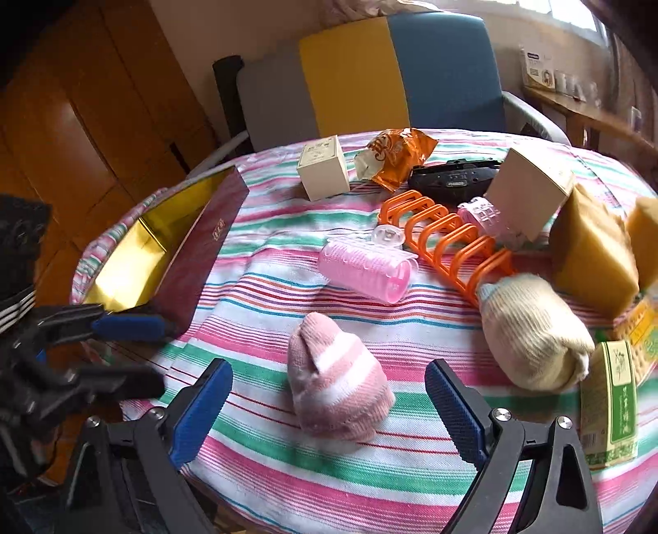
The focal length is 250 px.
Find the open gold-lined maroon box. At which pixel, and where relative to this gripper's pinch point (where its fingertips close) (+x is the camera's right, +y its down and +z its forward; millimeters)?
(165, 254), offset (-347, -109, 325)

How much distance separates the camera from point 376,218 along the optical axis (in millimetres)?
245

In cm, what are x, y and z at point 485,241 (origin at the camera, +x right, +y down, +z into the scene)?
(11.3, -3.4, 15.4)

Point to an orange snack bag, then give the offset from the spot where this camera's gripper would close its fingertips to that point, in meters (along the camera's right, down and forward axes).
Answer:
(390, 155), offset (0.071, -0.192, 0.131)

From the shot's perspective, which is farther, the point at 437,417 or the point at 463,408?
the point at 437,417

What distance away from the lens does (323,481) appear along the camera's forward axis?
4.35 inches

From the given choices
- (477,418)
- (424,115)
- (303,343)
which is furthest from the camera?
(424,115)

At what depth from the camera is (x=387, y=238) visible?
190mm

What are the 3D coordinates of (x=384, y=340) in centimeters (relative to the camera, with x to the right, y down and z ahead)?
(3.6, 3.3, 15.7)

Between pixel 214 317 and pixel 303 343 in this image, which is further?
pixel 214 317

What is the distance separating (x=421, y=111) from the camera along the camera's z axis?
2.306 ft

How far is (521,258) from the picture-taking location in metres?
0.161

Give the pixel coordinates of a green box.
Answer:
[608,394]

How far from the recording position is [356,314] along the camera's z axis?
0.176 metres

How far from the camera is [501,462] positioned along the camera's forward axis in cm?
4.4

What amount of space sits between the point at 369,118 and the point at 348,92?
5.26 inches

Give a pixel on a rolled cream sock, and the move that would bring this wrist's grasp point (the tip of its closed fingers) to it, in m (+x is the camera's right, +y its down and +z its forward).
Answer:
(531, 333), offset (0.098, -0.015, -0.036)

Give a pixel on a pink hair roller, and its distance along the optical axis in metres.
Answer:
(365,271), 0.162 metres

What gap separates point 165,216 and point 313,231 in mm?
363

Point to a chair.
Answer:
(395, 70)

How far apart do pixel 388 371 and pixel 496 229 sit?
139 mm

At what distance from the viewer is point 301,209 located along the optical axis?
288mm

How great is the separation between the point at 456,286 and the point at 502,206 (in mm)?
71
